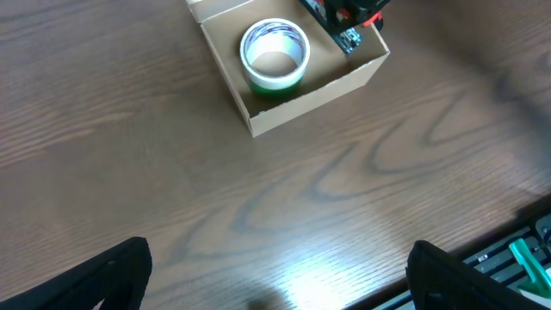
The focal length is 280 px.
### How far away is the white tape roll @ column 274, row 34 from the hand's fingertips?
I estimate 36 centimeters.

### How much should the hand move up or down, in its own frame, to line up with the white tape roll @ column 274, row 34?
You'd move 5 centimeters up.

